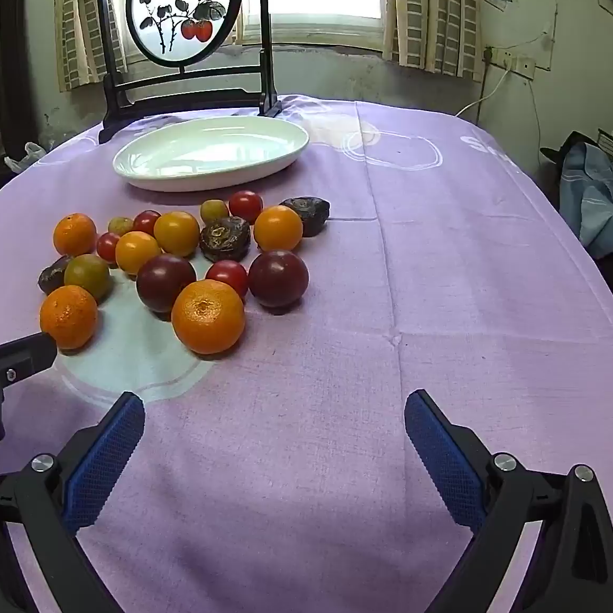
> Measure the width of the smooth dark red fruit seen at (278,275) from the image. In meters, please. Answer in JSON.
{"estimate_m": 0.04}
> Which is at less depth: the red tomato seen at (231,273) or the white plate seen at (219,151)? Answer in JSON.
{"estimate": "red tomato"}
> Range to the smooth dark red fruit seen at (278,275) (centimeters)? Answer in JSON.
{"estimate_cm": 20}
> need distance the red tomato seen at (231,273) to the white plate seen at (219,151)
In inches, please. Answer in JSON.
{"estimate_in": 11}
